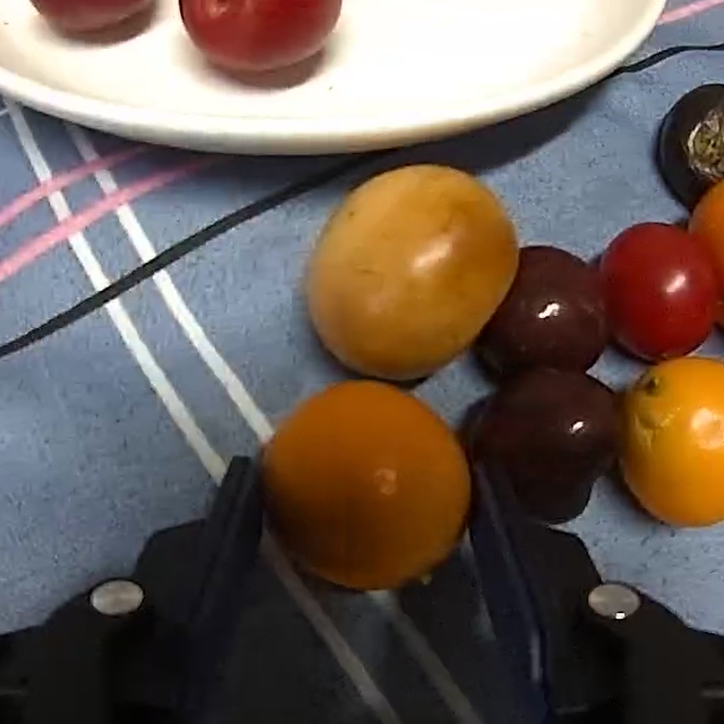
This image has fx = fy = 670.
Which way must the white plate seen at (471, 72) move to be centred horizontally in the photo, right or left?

left

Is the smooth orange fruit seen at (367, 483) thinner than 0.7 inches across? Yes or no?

No

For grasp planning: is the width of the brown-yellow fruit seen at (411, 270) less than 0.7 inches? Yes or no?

No

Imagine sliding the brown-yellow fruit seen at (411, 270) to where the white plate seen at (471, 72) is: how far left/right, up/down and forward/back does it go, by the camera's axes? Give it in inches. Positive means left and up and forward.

[-0.9, 2.4, 2.5]

